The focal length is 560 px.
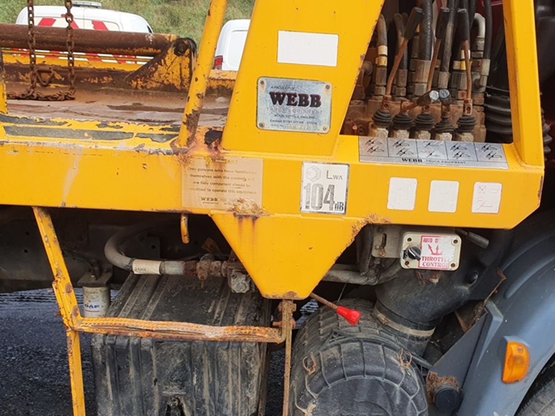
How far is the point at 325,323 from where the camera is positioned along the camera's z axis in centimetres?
202

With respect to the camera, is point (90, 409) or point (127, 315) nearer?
point (127, 315)

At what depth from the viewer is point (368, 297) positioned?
2.18 meters

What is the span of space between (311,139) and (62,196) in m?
0.73

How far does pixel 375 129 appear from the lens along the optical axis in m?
1.72

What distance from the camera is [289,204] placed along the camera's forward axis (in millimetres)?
1620

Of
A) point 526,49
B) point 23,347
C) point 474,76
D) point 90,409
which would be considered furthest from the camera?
point 23,347

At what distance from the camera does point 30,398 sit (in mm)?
3108

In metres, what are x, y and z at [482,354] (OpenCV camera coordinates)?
(0.68, 0.48, 1.79)

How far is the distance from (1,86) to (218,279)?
976mm

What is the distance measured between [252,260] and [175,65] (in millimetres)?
1767

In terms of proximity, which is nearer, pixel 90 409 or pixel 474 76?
pixel 474 76

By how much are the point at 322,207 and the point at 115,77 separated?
194cm

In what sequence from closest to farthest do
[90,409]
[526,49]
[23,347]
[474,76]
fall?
[526,49], [474,76], [90,409], [23,347]

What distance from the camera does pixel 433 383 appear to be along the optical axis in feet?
6.21

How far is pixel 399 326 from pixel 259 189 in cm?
78

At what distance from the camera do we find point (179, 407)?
1.99m

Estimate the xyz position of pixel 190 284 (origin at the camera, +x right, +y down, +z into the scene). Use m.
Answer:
(-0.32, 0.29, 2.15)

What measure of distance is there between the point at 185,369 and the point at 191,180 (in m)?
0.71

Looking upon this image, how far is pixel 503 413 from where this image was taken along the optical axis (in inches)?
67.9

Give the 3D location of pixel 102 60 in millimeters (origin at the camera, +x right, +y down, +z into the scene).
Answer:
(-1033, -877, 3485)

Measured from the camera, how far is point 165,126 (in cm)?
187

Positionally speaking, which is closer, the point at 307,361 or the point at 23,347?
the point at 307,361
